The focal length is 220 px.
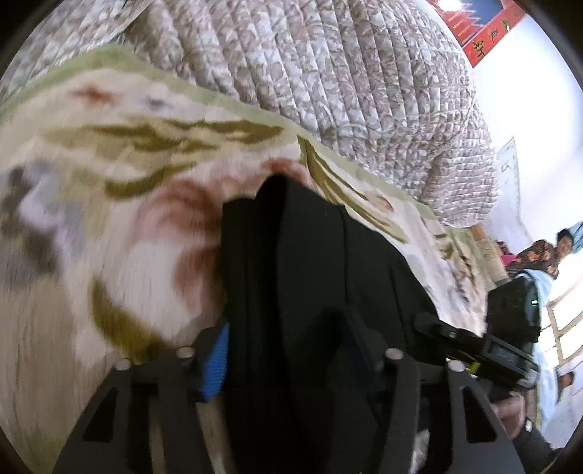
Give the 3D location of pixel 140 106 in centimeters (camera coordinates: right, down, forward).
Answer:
(-15.5, -15.1, 16.0)

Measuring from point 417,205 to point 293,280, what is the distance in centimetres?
60.7

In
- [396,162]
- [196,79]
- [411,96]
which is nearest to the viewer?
[196,79]

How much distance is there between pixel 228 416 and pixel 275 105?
1.444 feet

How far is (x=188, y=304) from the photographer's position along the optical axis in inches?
4.20

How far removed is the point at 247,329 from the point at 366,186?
15.24 inches

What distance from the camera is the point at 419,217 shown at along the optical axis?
1.584 ft

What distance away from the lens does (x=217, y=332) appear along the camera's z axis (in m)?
0.091

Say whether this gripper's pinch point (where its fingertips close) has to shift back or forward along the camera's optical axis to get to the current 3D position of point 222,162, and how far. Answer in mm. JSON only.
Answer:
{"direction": "forward", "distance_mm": 63}

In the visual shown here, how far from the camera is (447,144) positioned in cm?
45.4

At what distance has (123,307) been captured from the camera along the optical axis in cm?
8.5

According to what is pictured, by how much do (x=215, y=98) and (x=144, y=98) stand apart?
13.2 centimetres

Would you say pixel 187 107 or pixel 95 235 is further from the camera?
pixel 187 107

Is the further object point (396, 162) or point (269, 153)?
point (396, 162)

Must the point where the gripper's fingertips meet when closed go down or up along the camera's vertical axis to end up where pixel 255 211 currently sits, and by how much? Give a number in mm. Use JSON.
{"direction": "up", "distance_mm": 59}

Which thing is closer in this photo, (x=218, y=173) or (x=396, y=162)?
(x=218, y=173)

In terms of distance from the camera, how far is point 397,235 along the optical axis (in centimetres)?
35.3

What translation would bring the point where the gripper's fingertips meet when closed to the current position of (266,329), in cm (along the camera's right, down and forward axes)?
(-1.1, 0.6, -2.0)

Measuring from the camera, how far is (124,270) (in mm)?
95

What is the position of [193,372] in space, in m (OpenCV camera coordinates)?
(-0.033, 0.043, 0.066)

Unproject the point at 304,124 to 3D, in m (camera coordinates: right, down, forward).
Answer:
(0.032, -0.251, 0.397)

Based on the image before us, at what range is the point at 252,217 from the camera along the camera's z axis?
0.140 m

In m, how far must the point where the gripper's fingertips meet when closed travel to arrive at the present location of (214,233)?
0.069

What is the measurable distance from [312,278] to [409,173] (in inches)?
23.48

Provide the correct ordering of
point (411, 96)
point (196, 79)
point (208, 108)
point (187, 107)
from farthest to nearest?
point (411, 96), point (196, 79), point (208, 108), point (187, 107)

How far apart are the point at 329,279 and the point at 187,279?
8.3 cm

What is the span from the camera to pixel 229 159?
20.2 centimetres
